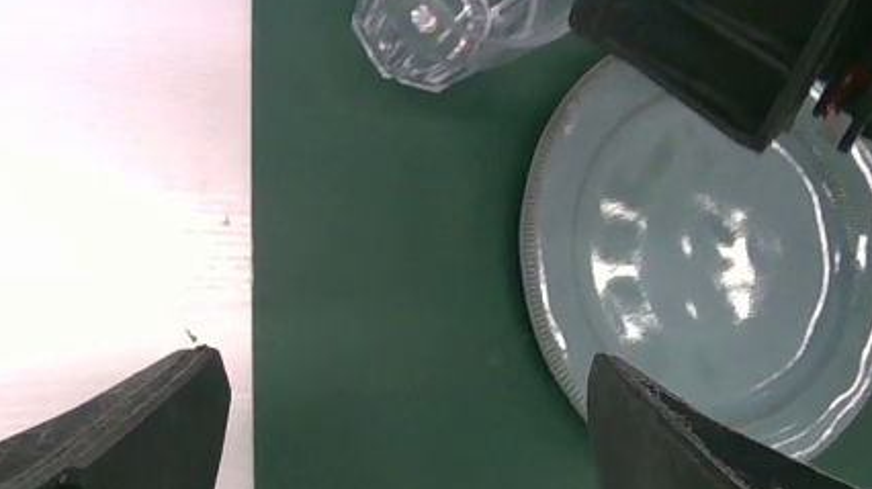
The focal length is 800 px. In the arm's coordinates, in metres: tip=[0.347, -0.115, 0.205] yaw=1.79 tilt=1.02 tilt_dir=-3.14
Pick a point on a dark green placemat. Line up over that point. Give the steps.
Dark green placemat: at (422, 438)
Spot straight below the gripper: (268, 358)
Offset right in the image ≈ 0.068 m
Offset up in the image ≈ -0.035 m
Image right, in the arm's axes = (cos(yaw), sin(yaw)) = (cos(1.79), sin(1.79)) = (-0.217, 0.976)
Image up, in the arm's axes = (-sin(yaw), cos(yaw)) = (-0.976, -0.217)
Move = offset right * image right + offset up * image up = 0.068 * (-0.217, 0.976) + (-0.035) * (-0.976, -0.217) = (0.019, 0.074) m
Goal = tip + move = (0.347, -0.115) + (0.019, 0.074) = (0.366, -0.041) m
Distance to move = sqrt(0.019^2 + 0.074^2) = 0.076 m
Lined up before moving (within 0.02 m)? 0.076 >= 0.02, so no
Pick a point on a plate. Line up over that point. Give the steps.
Plate: at (735, 271)
Spot straight below the gripper: (268, 358)
Offset right in the image ≈ 0.229 m
Offset up in the image ≈ 0.044 m
Image right, in the arm's axes = (cos(yaw), sin(yaw)) = (cos(1.79), sin(1.79)) = (-0.217, 0.976)
Image up, in the arm's axes = (-sin(yaw), cos(yaw)) = (-0.976, -0.217)
Move = offset right * image right + offset up * image up = 0.229 * (-0.217, 0.976) + 0.044 * (-0.976, -0.217) = (-0.093, 0.214) m
Goal = tip + move = (0.347, -0.115) + (-0.093, 0.214) = (0.254, 0.099) m
Distance to move = sqrt((-0.093)^2 + 0.214^2) = 0.233 m
Lined up before moving (within 0.02 m)? 0.233 >= 0.02, so no
